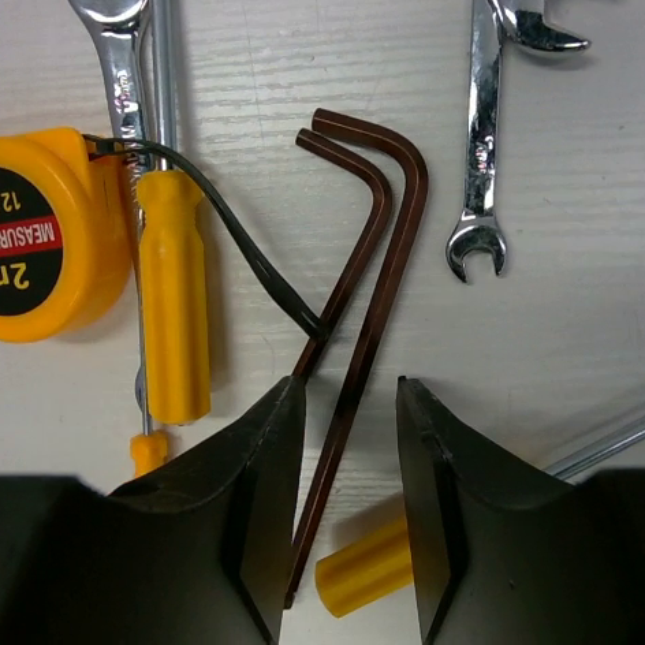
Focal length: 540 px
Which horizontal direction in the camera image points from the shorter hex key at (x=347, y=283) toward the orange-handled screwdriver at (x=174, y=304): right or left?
left
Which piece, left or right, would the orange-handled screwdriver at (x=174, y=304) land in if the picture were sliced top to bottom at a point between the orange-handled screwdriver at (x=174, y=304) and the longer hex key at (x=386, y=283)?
left
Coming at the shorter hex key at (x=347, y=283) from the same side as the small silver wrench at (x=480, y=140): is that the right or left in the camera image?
right
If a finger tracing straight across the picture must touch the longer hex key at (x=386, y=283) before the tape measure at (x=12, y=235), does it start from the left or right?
right
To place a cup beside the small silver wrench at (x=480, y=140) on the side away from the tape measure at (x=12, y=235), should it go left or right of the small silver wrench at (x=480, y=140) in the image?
right
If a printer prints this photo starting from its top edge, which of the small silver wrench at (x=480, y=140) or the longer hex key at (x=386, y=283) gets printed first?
the small silver wrench
